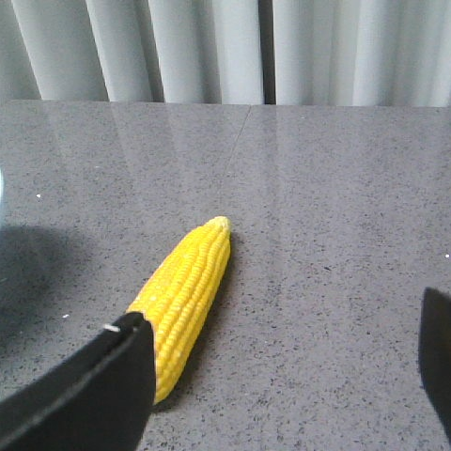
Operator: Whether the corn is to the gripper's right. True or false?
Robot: False.
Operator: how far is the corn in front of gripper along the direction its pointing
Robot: 17.5cm.
